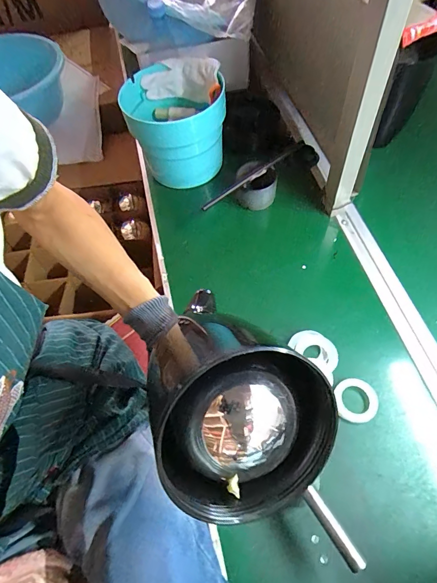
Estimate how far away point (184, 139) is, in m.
0.629
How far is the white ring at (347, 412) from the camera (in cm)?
49.5
